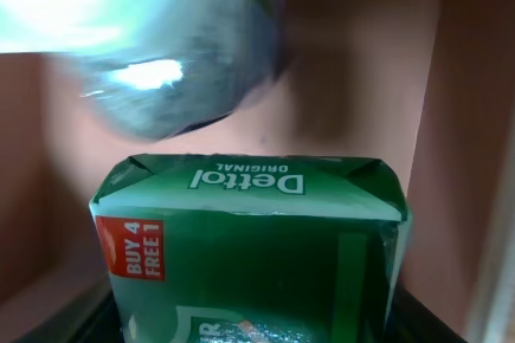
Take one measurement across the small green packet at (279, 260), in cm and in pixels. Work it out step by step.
Physical span ≈ 4.9 cm
Endpoints: (105, 260), (400, 260)
Apparent span = 400 − 105 = 295 px
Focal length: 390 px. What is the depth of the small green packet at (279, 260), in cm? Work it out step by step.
Depth = focal length × physical span ÷ apparent span = 390 × 4.9 ÷ 295 = 6.5 cm
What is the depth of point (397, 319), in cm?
6.7
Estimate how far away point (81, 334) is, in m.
0.061
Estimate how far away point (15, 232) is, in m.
0.194
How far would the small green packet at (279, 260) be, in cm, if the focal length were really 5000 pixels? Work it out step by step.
Depth = focal length × physical span ÷ apparent span = 5000 × 4.9 ÷ 295 = 83.1 cm
